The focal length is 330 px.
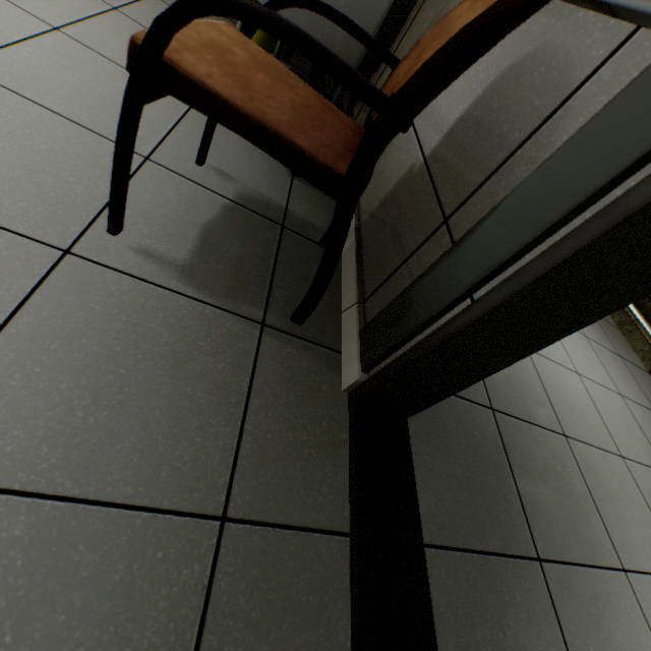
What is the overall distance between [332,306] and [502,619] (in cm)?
99

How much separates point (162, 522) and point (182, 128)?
1.37 metres

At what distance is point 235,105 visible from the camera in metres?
0.65

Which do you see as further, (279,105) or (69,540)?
(279,105)

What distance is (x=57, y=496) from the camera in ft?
1.77

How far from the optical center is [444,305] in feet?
2.33

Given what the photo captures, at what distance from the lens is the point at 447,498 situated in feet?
3.14

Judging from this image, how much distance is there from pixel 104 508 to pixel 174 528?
12 centimetres

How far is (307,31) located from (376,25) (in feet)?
0.82

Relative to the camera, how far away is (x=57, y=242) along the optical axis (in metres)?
0.78

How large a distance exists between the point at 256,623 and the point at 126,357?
0.57 meters

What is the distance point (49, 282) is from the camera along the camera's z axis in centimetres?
72

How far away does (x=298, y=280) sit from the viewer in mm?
1151

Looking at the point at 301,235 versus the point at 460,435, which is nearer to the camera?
the point at 460,435

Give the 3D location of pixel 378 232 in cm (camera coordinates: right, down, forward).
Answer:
(19, -34, 119)

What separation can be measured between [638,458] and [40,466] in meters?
2.58

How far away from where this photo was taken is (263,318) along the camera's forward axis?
0.97 meters

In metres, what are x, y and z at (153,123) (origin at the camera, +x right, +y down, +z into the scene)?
(-0.64, -0.75, 1.21)

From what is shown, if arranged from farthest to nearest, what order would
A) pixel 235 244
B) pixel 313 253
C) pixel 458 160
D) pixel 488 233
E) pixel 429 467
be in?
pixel 313 253, pixel 235 244, pixel 429 467, pixel 458 160, pixel 488 233

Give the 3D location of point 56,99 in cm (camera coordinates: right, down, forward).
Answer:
(-85, -72, 103)

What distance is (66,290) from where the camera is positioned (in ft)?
2.39

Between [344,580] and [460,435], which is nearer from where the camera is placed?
[344,580]

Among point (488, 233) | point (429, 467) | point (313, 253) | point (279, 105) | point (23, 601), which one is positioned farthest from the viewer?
point (313, 253)
